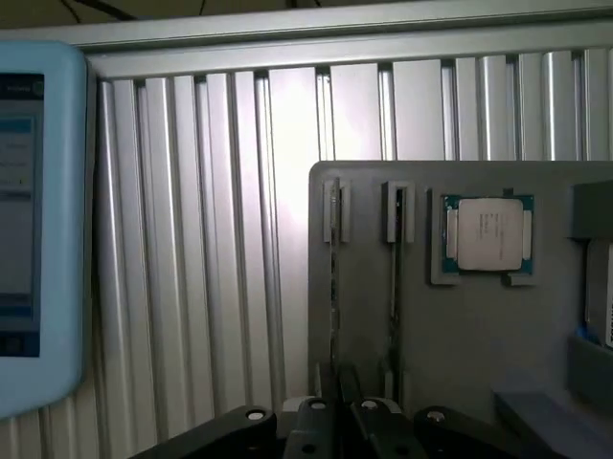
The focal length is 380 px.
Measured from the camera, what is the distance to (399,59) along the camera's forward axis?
9.43 inches

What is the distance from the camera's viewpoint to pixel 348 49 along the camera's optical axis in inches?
9.44

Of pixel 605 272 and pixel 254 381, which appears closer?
pixel 605 272

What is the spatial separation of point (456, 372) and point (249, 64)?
236 millimetres

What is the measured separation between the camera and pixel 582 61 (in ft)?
0.773

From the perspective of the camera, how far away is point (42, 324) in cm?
21.3

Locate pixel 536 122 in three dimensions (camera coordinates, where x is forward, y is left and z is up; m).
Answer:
(0.236, -0.146, 0.070)

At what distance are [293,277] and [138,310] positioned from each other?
0.348 feet

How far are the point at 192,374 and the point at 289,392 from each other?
0.215 feet

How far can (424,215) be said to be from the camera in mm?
232

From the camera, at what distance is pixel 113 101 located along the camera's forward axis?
247mm

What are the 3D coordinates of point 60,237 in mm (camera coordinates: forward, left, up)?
(213, 140, -2)

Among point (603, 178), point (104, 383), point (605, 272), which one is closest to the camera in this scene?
point (605, 272)

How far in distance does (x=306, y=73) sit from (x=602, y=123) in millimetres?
190

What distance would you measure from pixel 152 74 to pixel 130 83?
0.016 meters

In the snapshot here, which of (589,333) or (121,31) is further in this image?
(121,31)

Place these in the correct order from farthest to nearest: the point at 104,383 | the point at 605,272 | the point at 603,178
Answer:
1. the point at 104,383
2. the point at 603,178
3. the point at 605,272

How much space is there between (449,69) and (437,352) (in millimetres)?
181

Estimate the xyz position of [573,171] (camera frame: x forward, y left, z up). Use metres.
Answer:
(0.229, -0.164, 0.038)

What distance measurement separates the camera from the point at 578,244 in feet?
0.752

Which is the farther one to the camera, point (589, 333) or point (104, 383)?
point (104, 383)

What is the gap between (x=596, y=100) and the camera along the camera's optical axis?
0.769 feet

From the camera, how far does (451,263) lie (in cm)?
22.3
